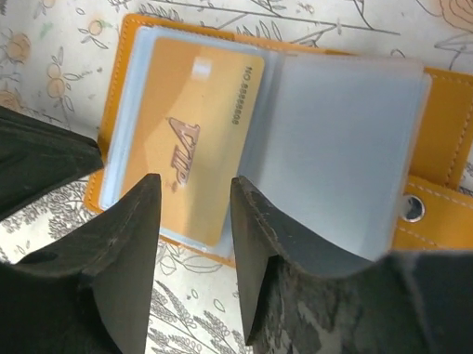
Is the horizontal gap from the card holder at (460, 91) to the left edge bigger than half the image width? Format: JSON

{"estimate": "yes"}

Suppose a robot drags the card holder at (460, 91) a little to the left. Relative to the image, is that toward the centre or away from the centre? Format: JSON

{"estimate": "toward the centre"}

